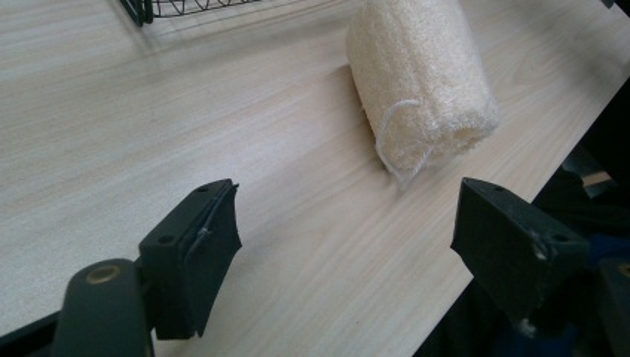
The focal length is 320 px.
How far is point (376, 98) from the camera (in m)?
0.160
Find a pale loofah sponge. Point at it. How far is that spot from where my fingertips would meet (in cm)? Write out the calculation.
Where the fingertips would meet: at (342, 200), depth ≈ 11.4 cm
Pale loofah sponge: at (425, 94), depth ≈ 14.2 cm
Forward = object depth - fingertip depth = 14.2 - 11.4 = 2.8 cm
Right of the fingertips ≈ 3.9 cm
Down from the fingertips ≈ -4.5 cm
Total distance = √(forward² + right² + down²) = √(2.8² + 3.9² + (-4.5)²) = 6.6 cm
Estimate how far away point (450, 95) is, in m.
0.140
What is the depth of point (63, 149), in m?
0.130
